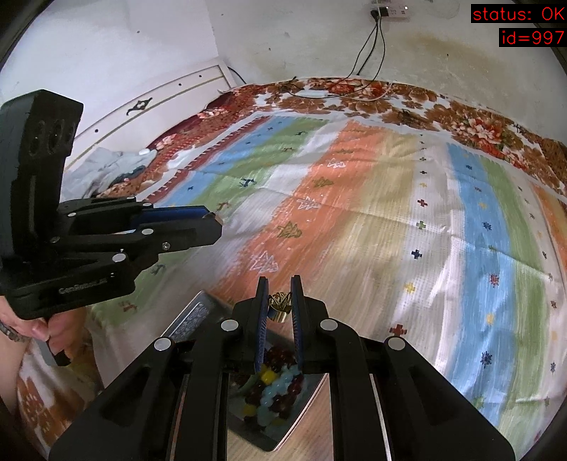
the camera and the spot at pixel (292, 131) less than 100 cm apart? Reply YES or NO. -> YES
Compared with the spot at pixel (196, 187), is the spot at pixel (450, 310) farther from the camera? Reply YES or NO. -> NO
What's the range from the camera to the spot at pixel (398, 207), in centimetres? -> 32.1 cm
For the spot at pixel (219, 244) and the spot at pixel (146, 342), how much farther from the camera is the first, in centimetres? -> 10.6 cm
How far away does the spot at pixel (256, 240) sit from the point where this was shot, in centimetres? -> 31.9 cm
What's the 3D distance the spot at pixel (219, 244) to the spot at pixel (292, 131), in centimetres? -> 43.1 cm
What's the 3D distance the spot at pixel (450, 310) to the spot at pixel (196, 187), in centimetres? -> 51.4 cm
